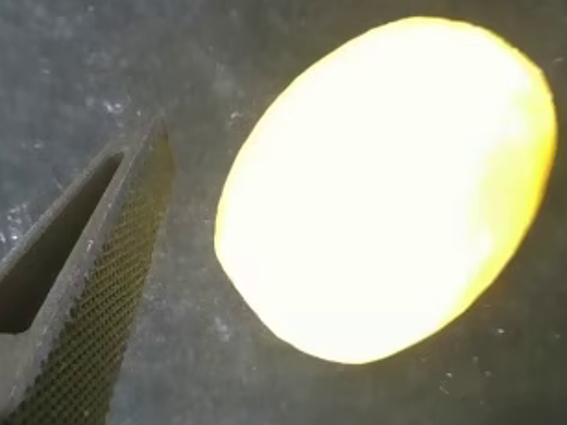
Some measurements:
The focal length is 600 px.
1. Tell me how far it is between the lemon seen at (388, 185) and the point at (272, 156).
Approx. 0.9 inches
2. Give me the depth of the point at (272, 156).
Approx. 4.8 inches
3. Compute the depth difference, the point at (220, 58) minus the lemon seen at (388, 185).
Approx. 1.5 inches
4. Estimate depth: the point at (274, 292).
Approx. 5.1 inches
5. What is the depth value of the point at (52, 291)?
Approx. 3.6 inches
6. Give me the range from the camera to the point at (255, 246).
Approx. 5.0 inches
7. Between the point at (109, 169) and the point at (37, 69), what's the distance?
Approx. 2.5 inches
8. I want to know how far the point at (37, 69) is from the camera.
Approx. 6.4 inches
